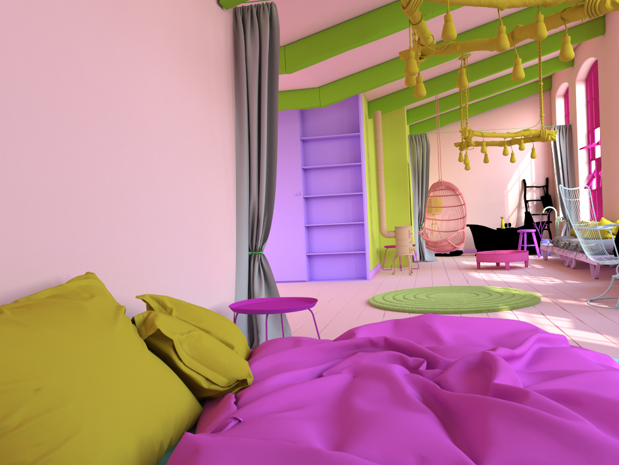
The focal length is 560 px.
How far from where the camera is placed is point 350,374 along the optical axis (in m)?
2.08

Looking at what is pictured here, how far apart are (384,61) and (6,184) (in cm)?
670

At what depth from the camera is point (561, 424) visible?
143 cm

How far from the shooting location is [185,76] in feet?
11.9

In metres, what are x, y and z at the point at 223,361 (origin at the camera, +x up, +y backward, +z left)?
(-0.50, -2.17, 0.33)

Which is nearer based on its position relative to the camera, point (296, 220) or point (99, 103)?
point (99, 103)

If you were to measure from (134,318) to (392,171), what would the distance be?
9282 millimetres

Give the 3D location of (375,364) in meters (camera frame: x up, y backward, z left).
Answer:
(-0.49, -2.07, -0.25)

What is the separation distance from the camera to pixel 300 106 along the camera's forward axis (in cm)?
825

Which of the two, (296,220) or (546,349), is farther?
(296,220)

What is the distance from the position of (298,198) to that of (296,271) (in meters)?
1.18

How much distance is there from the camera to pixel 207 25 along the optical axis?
4.05 metres

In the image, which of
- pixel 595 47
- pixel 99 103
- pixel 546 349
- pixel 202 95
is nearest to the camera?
pixel 546 349

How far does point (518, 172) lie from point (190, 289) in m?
11.7

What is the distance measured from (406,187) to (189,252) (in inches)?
311

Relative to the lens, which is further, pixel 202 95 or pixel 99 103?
pixel 202 95

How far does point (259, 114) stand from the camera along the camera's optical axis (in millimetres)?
4638

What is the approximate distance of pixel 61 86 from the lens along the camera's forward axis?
2.37 m

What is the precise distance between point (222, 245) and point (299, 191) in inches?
199

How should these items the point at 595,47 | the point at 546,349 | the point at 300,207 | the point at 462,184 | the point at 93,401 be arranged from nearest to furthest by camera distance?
1. the point at 93,401
2. the point at 546,349
3. the point at 300,207
4. the point at 595,47
5. the point at 462,184

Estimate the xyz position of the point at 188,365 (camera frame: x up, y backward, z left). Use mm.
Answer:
(-496, -2088, 453)

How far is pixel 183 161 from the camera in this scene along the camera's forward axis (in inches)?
139

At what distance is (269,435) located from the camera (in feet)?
4.93
